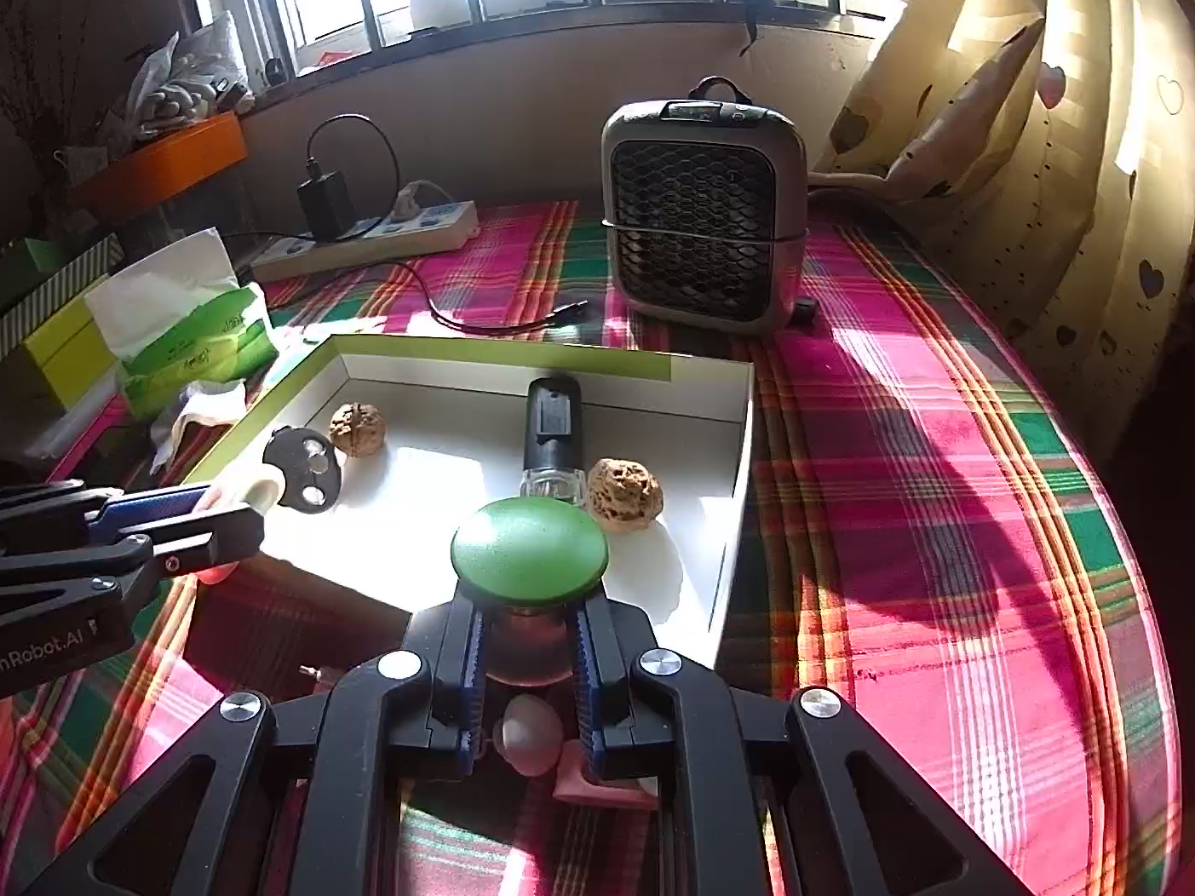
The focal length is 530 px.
Query: Does the green-capped knob surpass 2 cm in width? Reply YES or NO.
Result: YES.
Query: which one closer to camera, the plaid cloth or the green-capped knob?
Result: The green-capped knob.
